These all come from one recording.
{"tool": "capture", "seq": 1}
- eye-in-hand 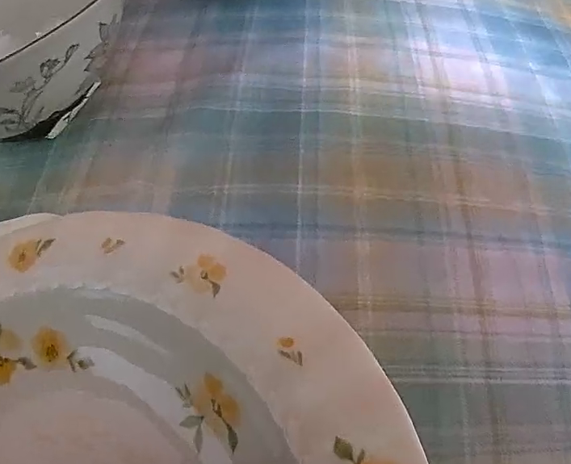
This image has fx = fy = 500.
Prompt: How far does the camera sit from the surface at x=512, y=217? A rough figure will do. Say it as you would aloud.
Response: one hundred ninety-six millimetres

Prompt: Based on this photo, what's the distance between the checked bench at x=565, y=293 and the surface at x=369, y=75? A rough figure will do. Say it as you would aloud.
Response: one hundred forty-one millimetres

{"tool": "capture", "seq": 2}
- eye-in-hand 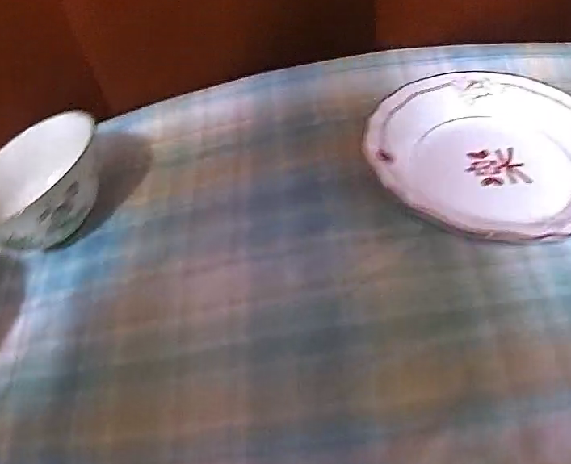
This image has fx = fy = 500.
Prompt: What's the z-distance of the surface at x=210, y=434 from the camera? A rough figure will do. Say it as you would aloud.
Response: two hundred thirty-four millimetres

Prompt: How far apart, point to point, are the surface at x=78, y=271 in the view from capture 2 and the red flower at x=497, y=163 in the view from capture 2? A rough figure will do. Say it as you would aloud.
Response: three hundred millimetres

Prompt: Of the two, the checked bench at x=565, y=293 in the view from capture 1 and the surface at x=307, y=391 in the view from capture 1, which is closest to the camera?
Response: the surface at x=307, y=391 in the view from capture 1

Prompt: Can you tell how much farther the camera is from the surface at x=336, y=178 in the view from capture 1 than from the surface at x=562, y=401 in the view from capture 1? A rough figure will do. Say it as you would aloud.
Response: fifty-four millimetres

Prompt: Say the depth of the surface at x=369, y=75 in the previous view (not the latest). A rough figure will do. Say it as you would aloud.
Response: two hundred forty-four millimetres

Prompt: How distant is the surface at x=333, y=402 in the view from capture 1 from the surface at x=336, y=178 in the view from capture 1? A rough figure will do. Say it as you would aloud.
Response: one hundred nineteen millimetres

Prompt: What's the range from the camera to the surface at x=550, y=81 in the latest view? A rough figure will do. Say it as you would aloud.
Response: three hundred eighty-one millimetres

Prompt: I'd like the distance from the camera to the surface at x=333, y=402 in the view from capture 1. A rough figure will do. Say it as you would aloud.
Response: one hundred three millimetres

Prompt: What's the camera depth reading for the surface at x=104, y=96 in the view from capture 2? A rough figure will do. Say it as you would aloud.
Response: four hundred sixty-four millimetres

